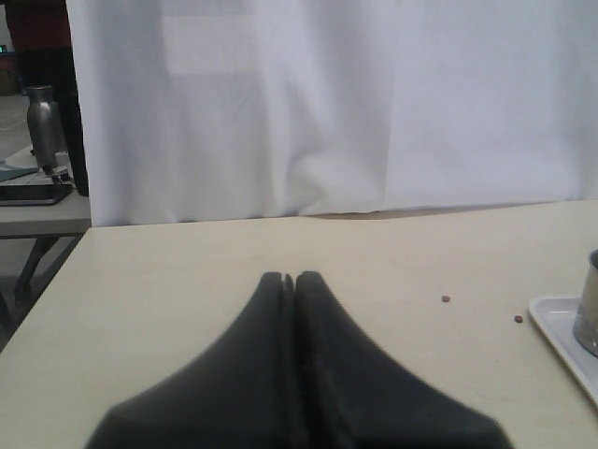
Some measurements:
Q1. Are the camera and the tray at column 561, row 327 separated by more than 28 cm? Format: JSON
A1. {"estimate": true}

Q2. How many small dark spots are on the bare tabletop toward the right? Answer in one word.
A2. Two

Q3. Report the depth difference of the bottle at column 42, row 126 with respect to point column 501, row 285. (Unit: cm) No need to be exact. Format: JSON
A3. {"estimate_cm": 45}

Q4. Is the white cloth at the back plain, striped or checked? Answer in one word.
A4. Plain

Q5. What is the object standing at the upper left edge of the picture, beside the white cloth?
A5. A silver bottle or flask

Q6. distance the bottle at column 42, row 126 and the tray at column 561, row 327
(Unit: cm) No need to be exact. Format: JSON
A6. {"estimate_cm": 98}

